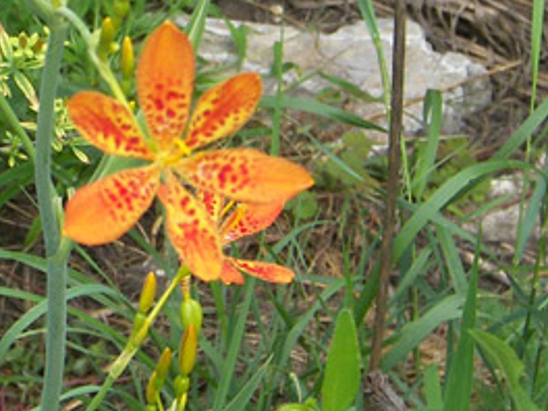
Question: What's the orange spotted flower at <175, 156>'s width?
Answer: approximately 0.055 metres

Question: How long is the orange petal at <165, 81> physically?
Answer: approximately 0.027 metres

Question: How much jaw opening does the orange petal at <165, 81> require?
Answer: approximately 0.012 metres

